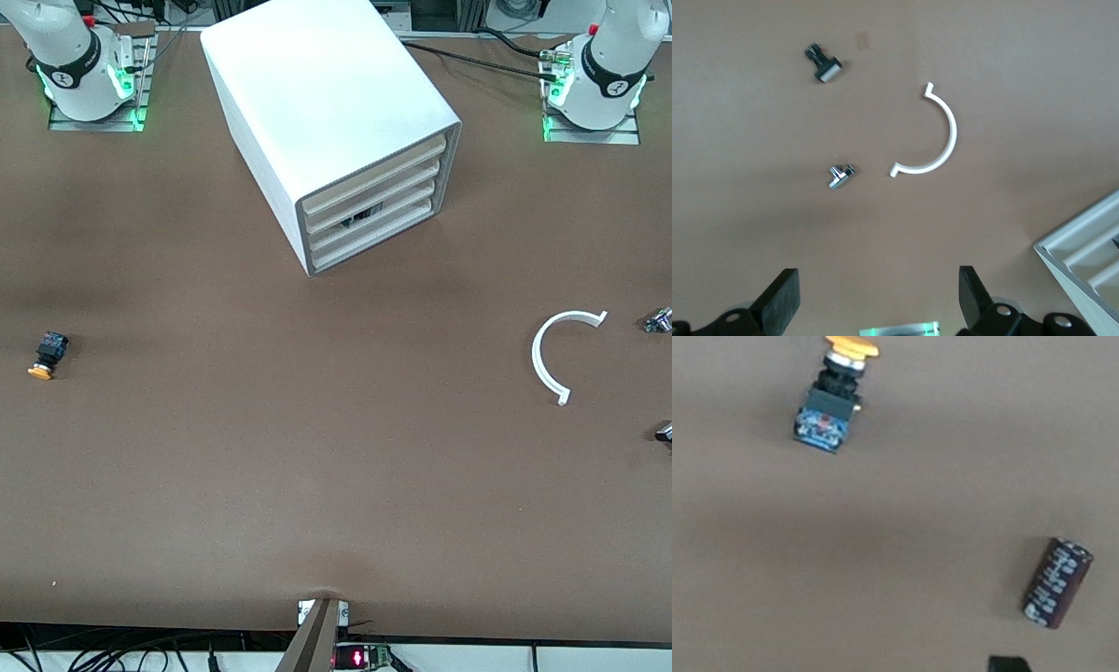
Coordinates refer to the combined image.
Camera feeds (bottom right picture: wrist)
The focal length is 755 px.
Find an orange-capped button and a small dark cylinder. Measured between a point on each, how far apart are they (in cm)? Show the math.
Orange-capped button: at (834, 399), depth ~ 52.0 cm
Small dark cylinder: at (1057, 582), depth ~ 54.5 cm
Difference in the image plane ~ 21.0 cm
Depth difference = 54.5 - 52.0 = 2.5 cm
Total distance = sqrt(difference in the image plane**2 + depth difference**2) = sqrt(21.0**2 + 2.5**2) = 21.1 cm
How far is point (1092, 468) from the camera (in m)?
0.56
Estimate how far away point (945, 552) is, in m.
0.57
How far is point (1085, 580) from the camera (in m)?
0.57
